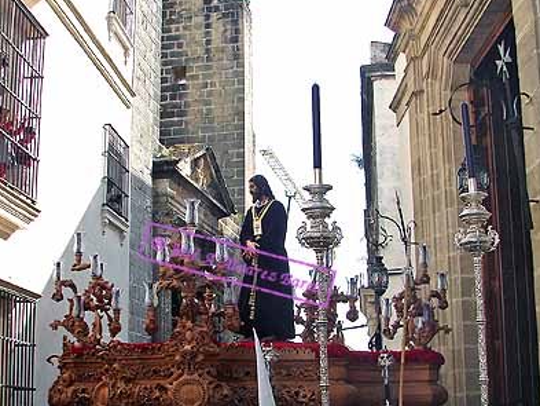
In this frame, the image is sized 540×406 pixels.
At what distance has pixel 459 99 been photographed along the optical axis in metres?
13.1

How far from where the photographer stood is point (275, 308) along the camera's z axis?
343 inches

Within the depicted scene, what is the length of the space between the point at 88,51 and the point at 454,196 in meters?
6.23

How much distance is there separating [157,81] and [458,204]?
30.0 feet

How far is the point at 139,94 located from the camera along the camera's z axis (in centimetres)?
1821

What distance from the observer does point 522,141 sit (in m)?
9.67

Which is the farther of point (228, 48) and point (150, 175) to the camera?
point (228, 48)

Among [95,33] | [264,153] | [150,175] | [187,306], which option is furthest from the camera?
[264,153]

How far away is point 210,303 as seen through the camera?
753cm

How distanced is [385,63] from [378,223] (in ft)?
18.7

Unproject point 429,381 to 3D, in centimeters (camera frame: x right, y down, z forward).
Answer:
(140, 157, 802)

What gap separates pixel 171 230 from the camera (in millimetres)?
18240

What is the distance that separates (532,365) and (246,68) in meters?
15.3

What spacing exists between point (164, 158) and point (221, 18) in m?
6.91

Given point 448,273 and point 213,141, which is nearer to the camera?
point 448,273

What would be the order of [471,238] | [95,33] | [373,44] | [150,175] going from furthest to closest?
[373,44], [150,175], [95,33], [471,238]

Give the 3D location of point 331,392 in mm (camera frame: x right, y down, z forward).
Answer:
(510, 1564, 7509)

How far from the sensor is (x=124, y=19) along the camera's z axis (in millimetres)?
17046

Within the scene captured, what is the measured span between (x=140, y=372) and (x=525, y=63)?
4611 millimetres

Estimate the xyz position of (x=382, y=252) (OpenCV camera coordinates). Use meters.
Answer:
(2.85, 1.26, 23.23)

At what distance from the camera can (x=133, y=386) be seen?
7500 mm

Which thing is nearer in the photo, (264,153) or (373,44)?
(373,44)

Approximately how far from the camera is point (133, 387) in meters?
7.48
